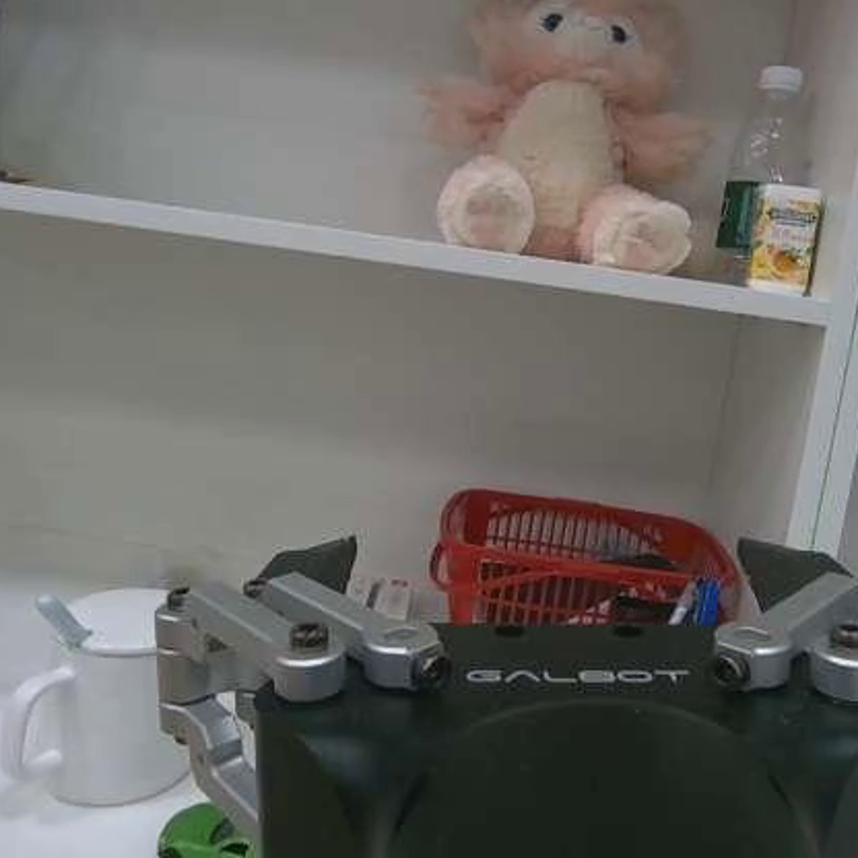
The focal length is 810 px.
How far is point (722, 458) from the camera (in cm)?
78.8
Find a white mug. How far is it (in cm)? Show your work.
Location: (104, 753)
Edge pixels: (73, 604), (100, 804)
Apparent size = √((100 − 73)² + (804 − 604)²) = 202 px
Actual size ≈ 11.4 cm
Distance from the camera = focal length × actual size ÷ apparent size = 810 × 11.4 ÷ 202 = 45.7 cm
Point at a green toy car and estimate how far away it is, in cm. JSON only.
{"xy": [205, 828], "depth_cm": 42.8}
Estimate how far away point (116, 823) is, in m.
0.447
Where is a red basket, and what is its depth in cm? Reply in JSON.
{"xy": [516, 559], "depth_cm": 63.8}
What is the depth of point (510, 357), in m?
0.809
